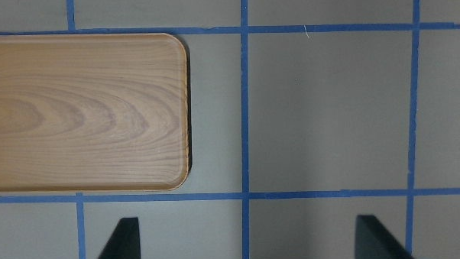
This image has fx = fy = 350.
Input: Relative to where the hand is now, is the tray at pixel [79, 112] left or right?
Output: left
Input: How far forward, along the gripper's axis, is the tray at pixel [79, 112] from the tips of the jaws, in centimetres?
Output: 34.7
